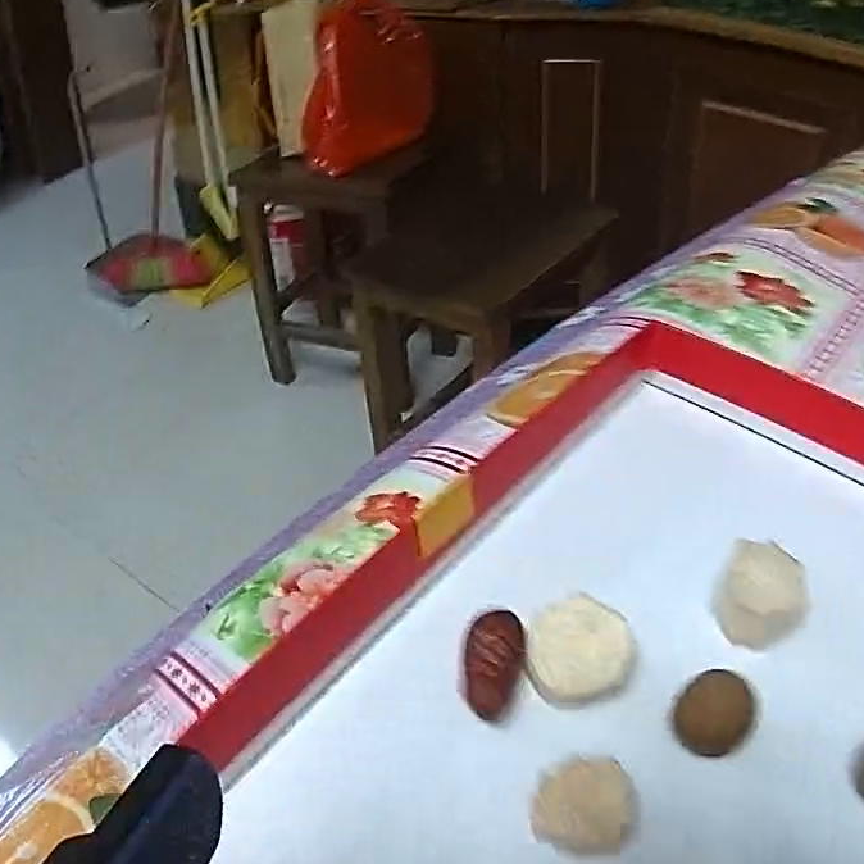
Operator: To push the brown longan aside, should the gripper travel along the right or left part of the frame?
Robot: right
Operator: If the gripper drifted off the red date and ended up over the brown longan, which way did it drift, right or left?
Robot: right
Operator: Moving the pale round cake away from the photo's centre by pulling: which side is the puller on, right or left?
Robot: right
